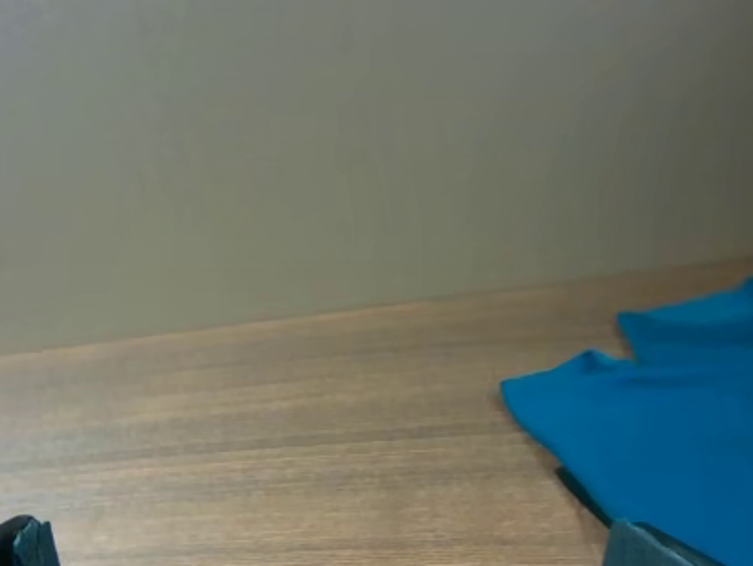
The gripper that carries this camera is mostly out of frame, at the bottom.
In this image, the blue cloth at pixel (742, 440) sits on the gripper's right.
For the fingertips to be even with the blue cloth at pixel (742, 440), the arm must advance 0.22 m.
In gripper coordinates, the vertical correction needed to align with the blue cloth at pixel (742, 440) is 0.14 m down.
